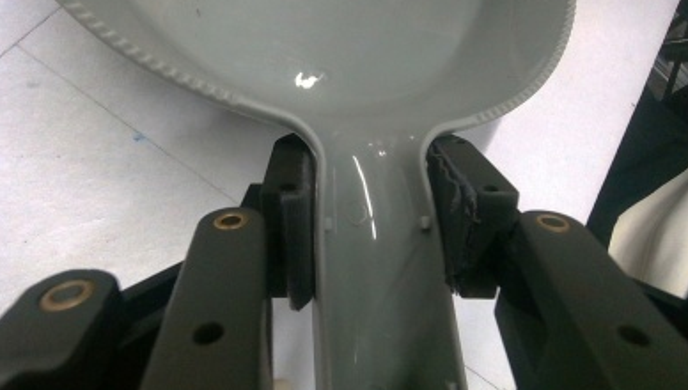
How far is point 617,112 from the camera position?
17.7cm

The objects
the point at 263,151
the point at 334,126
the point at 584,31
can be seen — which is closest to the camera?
the point at 334,126

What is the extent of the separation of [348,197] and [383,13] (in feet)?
0.26

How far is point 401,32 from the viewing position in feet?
0.45

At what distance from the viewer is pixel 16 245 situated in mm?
101

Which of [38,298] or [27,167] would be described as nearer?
[38,298]

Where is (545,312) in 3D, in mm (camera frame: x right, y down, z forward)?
(33, 20, 63)

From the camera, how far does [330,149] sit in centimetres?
9.6

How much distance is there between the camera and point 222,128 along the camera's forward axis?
12.5 centimetres

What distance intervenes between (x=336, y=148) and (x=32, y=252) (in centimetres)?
8.6

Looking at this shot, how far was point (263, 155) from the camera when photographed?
0.13 m

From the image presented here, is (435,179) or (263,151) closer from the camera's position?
(435,179)

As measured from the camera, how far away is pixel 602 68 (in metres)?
0.18

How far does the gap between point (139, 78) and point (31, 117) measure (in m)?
0.03

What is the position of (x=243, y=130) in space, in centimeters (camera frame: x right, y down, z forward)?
(-3.3, -2.1, 12.7)

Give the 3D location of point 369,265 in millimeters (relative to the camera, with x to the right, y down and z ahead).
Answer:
(6, 16, 85)

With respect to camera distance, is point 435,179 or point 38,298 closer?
point 38,298

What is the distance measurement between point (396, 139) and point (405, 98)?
36 mm

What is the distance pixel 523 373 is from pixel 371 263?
3.6cm

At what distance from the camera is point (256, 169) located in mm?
126

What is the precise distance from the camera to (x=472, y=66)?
5.16 inches

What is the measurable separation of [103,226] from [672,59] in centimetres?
106.9

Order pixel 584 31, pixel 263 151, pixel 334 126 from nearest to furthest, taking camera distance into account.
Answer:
pixel 334 126 → pixel 263 151 → pixel 584 31
